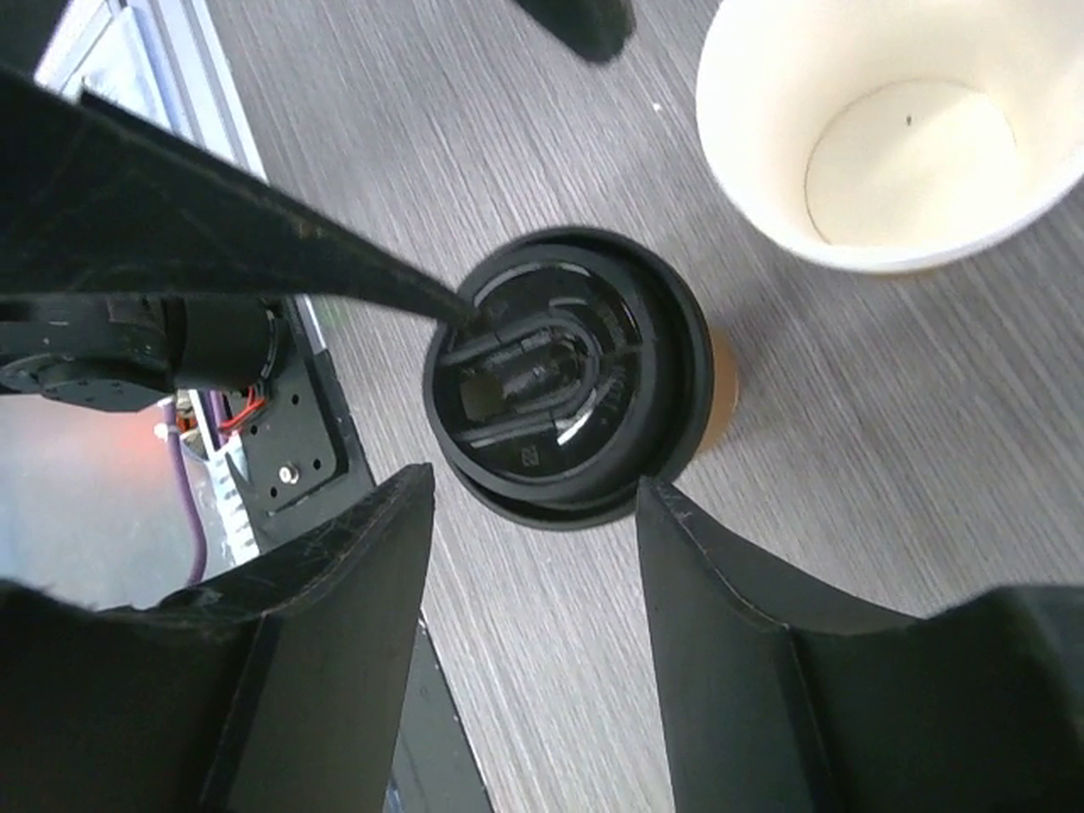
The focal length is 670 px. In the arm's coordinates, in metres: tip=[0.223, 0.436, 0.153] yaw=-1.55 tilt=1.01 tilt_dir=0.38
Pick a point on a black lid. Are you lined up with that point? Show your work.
Black lid: at (569, 393)
Going straight down, the gripper lands at: (582, 479)
Gap right in the picture: about -0.005 m
Gap up in the picture: about 0.022 m
Picture right, in the arm's axes = (cos(yaw), sin(yaw)) = (cos(-1.55), sin(-1.55)) = (0.021, -1.000)
Picture up, in the arm's axes = (-sin(yaw), cos(yaw)) = (1.000, 0.021)
Move = gap right * picture right + gap up * picture up = -0.005 * (0.021, -1.000) + 0.022 * (1.000, 0.021) = (0.022, 0.005) m
New position = tip + move = (0.223, 0.436) + (0.022, 0.005) = (0.245, 0.441) m
Length of the move = sqrt(0.022^2 + 0.005^2) = 0.023 m
Lined up (within 0.02 m)? 0.023 >= 0.02, so no
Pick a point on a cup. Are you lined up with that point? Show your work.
Cup: at (890, 136)
Going straight down, the gripper lands at: (582, 479)
Gap right in the picture: about 0.070 m
Gap up in the picture: about 0.111 m
Picture right, in the arm's axes = (cos(yaw), sin(yaw)) = (cos(-1.55), sin(-1.55)) = (0.021, -1.000)
Picture up, in the arm's axes = (-sin(yaw), cos(yaw)) = (1.000, 0.021)
Move = gap right * picture right + gap up * picture up = 0.070 * (0.021, -1.000) + 0.111 * (1.000, 0.021) = (0.112, -0.068) m
New position = tip + move = (0.223, 0.436) + (0.112, -0.068) = (0.335, 0.368) m
Length of the move = sqrt(0.112^2 + (-0.068)^2) = 0.131 m
Lined up (within 0.02 m)? 0.131 >= 0.02, so no
